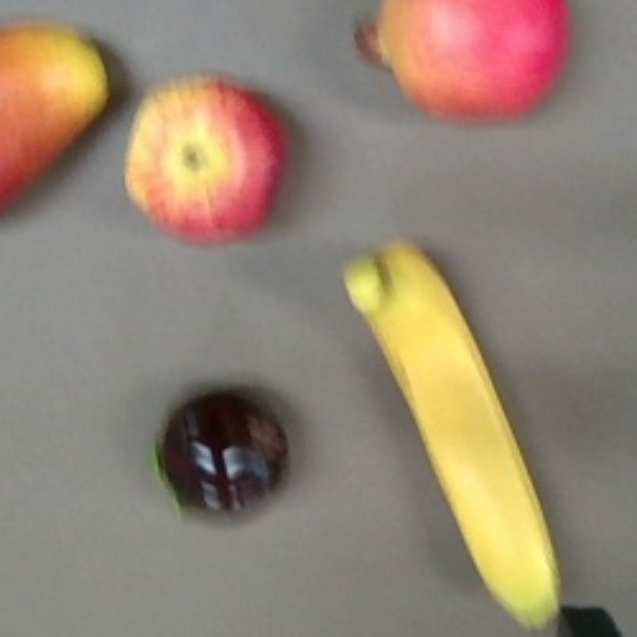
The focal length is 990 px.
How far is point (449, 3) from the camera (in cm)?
38.3
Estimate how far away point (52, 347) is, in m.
0.484
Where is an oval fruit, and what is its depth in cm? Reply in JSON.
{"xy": [16, 90], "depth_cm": 41.8}
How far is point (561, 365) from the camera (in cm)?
47.0
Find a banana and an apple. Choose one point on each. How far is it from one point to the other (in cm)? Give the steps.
Banana: pixel (401, 294), depth ≈ 40.2 cm
Apple: pixel (207, 141), depth ≈ 40.2 cm
Gap in the image plane ≈ 10.0 cm
Depth gap = 40.2 − 40.2 = 0.0 cm
Straight-line distance = √(gap in the image plane² + depth gap²) = √(10.0² + 0.0²) = 10.0 cm
